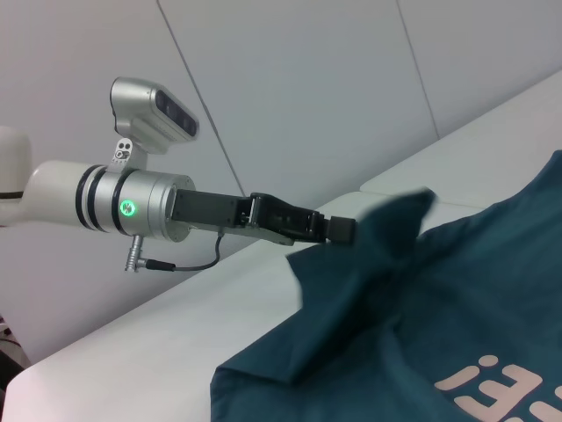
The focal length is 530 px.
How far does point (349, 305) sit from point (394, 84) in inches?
24.08

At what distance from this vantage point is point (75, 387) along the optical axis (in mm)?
628

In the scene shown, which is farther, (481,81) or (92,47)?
(481,81)

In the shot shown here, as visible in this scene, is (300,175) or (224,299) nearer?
(224,299)

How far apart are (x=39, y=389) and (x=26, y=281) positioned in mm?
185

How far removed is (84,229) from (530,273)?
0.614 meters

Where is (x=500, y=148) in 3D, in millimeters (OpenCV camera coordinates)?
(319, -97, 795)

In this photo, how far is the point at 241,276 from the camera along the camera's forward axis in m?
0.744

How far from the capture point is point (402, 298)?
0.495m

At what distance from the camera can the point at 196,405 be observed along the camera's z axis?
0.490 meters

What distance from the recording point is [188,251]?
2.880ft

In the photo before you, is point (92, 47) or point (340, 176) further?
point (340, 176)

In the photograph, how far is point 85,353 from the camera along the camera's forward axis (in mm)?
711

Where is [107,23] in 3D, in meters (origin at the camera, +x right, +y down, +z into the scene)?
(-0.251, -0.268, 0.758)

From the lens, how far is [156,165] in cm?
82.8

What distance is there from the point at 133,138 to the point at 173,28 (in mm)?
400

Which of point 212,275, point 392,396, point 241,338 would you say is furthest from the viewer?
point 212,275

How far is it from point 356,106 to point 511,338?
0.616 metres

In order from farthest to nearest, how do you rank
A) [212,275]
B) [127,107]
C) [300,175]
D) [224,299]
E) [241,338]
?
1. [300,175]
2. [212,275]
3. [224,299]
4. [241,338]
5. [127,107]

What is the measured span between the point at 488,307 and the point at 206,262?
540mm

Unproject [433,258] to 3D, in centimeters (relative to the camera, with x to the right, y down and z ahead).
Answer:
(15.1, 4.7, 54.8)

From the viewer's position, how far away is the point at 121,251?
2.726 feet

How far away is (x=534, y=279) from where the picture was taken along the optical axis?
45.2cm
